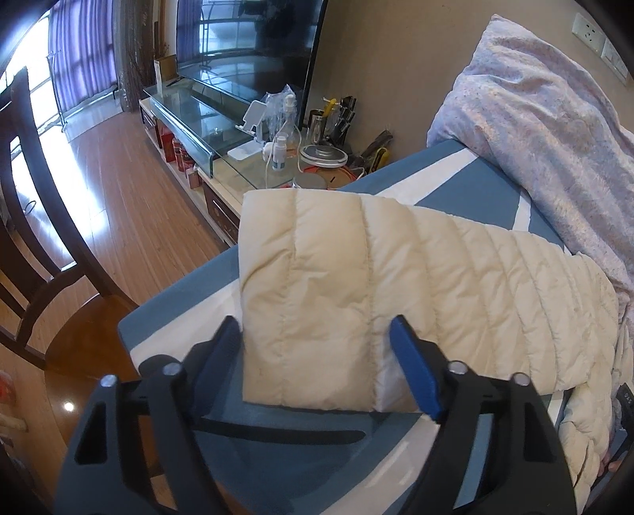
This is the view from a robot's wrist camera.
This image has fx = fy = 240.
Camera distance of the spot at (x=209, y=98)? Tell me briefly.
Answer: 35.9 inches or so.
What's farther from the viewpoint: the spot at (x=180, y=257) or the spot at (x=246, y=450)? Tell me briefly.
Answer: My answer is the spot at (x=180, y=257).
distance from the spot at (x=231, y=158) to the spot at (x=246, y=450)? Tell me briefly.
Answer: Estimated: 28.2 inches.
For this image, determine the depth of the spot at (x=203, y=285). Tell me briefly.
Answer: Close to 5.6 inches.
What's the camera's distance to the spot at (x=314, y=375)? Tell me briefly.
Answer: Estimated at 4.1 inches.
